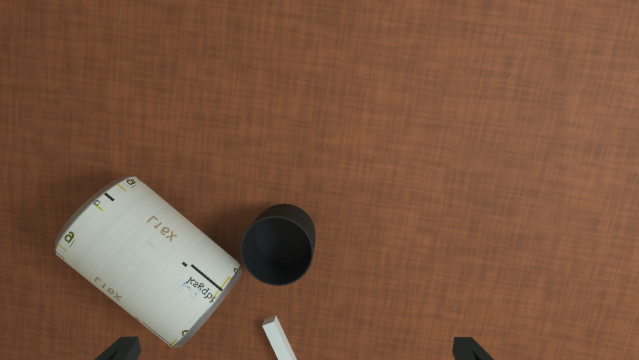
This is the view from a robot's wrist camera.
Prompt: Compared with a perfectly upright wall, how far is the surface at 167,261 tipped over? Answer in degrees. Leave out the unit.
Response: 51

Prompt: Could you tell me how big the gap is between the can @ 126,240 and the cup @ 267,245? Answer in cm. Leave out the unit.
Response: 0.7

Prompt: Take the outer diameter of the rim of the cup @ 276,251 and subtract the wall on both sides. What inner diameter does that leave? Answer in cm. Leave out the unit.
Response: 4.9

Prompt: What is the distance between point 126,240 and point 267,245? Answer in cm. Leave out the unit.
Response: 10.7

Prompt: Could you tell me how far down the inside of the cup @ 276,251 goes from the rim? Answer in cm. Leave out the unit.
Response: 3.9

